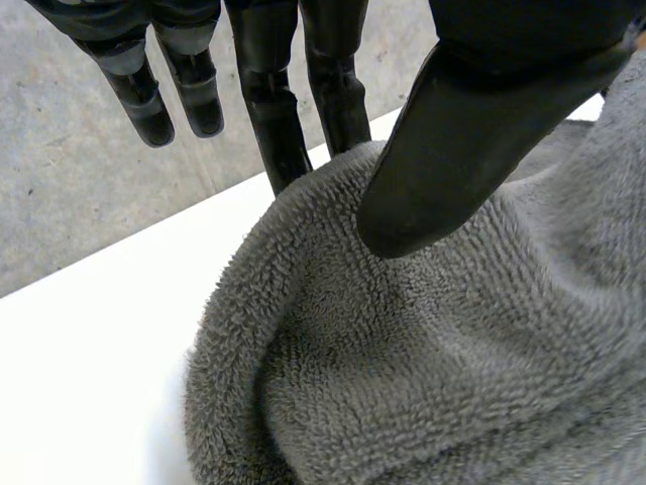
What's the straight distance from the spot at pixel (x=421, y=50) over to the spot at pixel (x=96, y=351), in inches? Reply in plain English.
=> The Euclidean distance from the spot at pixel (x=421, y=50) to the spot at pixel (x=96, y=351) measures 31.6 in.
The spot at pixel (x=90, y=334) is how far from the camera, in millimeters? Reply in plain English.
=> The spot at pixel (x=90, y=334) sits 350 mm from the camera.
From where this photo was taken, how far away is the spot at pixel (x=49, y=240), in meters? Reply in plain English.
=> The distance between the lens and the spot at pixel (x=49, y=240) is 0.488 m.
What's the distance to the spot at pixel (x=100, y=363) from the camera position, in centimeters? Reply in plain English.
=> The distance between the lens and the spot at pixel (x=100, y=363) is 32.0 cm.
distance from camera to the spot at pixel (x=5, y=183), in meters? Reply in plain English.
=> The z-distance from the camera to the spot at pixel (x=5, y=183) is 0.452 m.
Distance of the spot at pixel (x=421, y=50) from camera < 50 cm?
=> no
